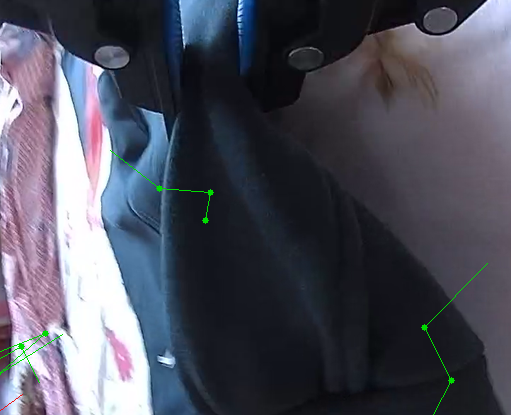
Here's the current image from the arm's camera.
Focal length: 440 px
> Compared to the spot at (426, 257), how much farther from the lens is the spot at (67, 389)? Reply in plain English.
The spot at (67, 389) is farther by 87.2cm.
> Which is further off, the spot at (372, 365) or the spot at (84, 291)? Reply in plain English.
The spot at (84, 291), by depth.
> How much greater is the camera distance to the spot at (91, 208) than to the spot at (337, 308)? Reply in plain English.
Around 52.3cm deeper.
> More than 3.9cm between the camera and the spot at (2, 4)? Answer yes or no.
yes
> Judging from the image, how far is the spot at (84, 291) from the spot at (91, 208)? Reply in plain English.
Estimated: 18.8cm.
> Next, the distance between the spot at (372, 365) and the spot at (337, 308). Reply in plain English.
It comes to 2.0cm.
